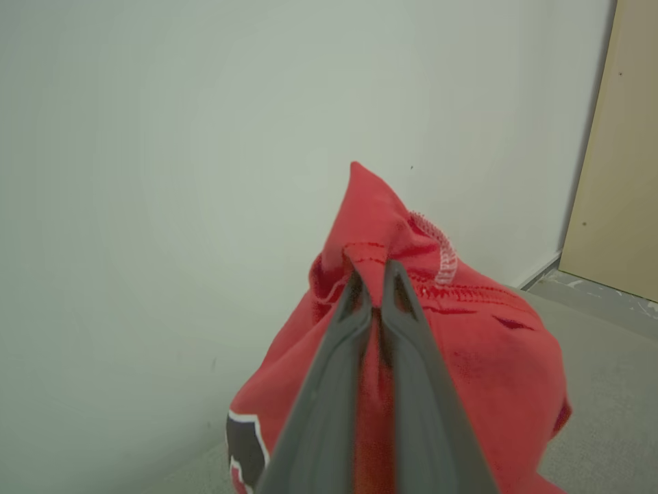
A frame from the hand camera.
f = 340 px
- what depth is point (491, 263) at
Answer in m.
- Approximately 0.83 metres.
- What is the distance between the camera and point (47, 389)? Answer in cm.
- Approximately 35 centimetres.
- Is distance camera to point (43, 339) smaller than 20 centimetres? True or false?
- False.
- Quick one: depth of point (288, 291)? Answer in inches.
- Approximately 20 inches.
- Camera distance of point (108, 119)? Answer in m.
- Approximately 0.34 metres.
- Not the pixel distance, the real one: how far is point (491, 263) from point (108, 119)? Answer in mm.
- Approximately 825 millimetres.
